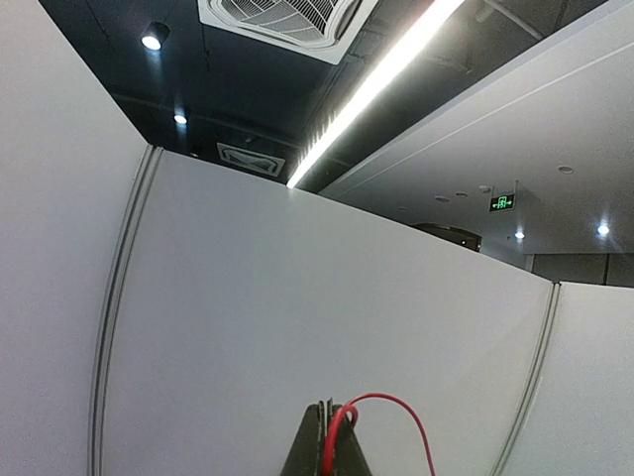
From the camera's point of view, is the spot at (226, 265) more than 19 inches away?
Yes.

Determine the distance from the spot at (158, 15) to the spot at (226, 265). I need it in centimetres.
288.0 centimetres.

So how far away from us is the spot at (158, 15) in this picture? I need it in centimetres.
223.4 centimetres.

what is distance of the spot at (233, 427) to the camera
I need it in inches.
26.0 inches.

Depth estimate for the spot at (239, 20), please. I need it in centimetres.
168.2 centimetres.

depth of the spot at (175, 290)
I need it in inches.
25.3 inches.

